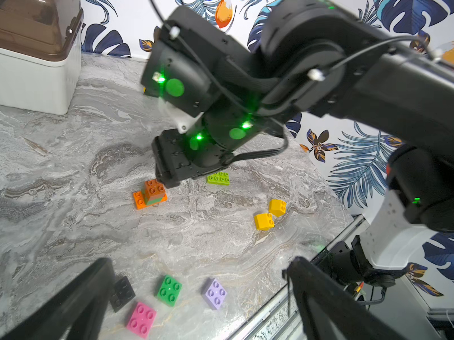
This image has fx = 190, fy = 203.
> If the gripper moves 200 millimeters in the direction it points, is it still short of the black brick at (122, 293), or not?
No.
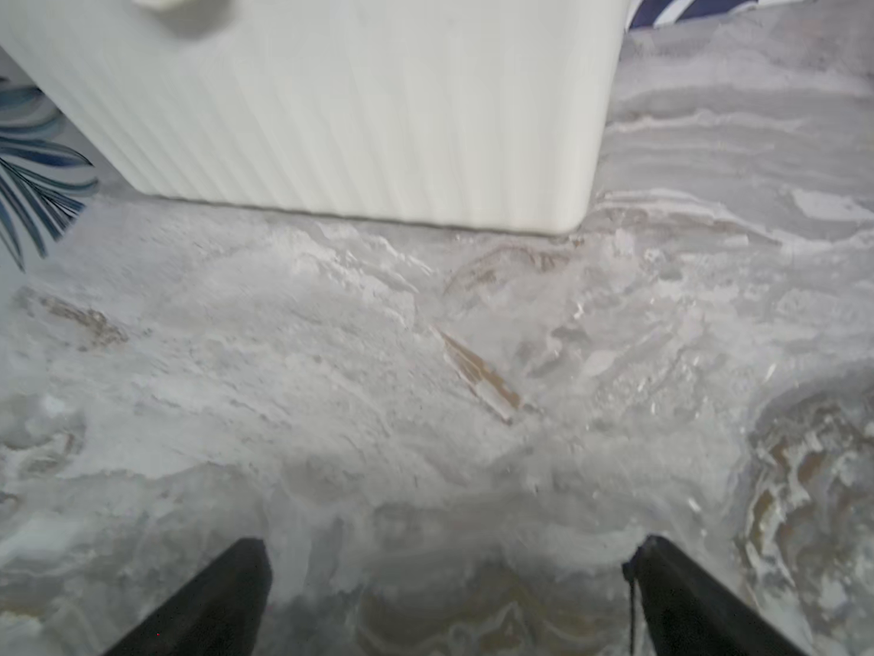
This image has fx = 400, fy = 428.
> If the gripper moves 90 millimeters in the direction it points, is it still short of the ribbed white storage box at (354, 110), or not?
Yes.
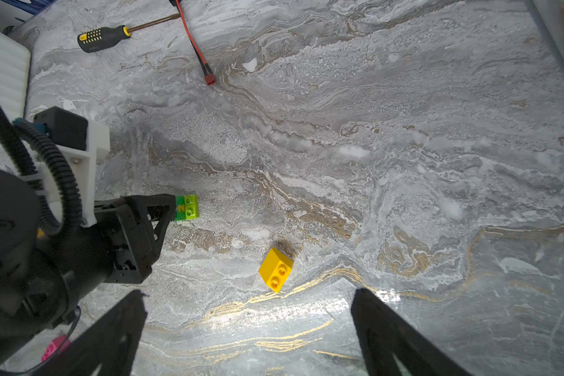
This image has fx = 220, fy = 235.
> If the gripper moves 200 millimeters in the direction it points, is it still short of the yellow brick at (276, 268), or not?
No.
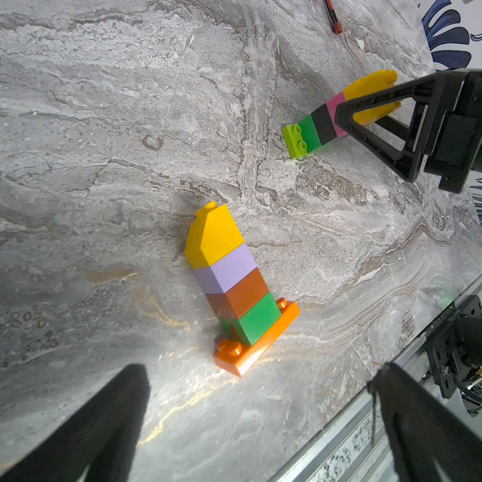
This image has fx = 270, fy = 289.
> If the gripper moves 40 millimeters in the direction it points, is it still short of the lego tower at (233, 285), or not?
Yes.
